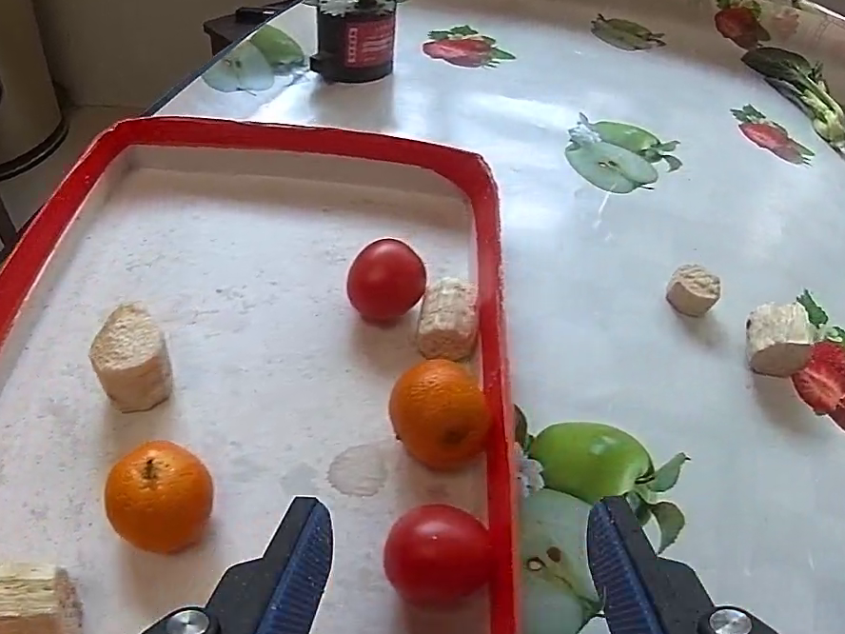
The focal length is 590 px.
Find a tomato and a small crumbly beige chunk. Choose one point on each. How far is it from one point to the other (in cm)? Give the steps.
Tomato: at (437, 556), depth: about 16.0 cm
Small crumbly beige chunk: at (130, 358), depth: about 17.7 cm
Gap in the image plane: about 11.9 cm
Depth gap = 17.7 - 16.0 = 1.7 cm
Distance = sqrt(gap in the image plane^2 + depth gap^2) = sqrt(11.9^2 + 1.7^2) = 12.0 cm
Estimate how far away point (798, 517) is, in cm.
21.5
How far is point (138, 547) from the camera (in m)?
0.157
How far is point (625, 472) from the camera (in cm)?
22.2
